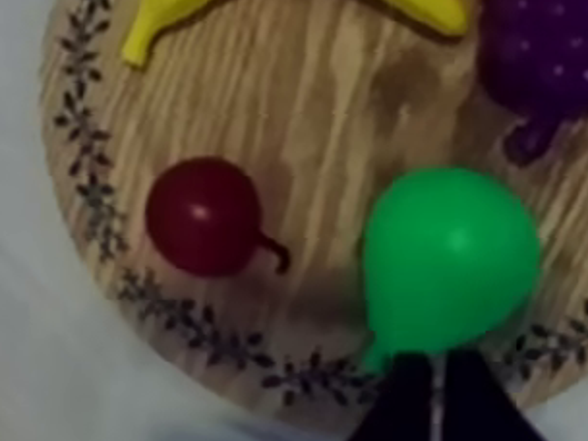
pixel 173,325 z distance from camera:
350 mm.
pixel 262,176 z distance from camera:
349 mm.
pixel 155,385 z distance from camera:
366 mm.
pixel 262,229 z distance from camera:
327 mm.
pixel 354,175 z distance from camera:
341 mm.
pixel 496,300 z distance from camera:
282 mm.
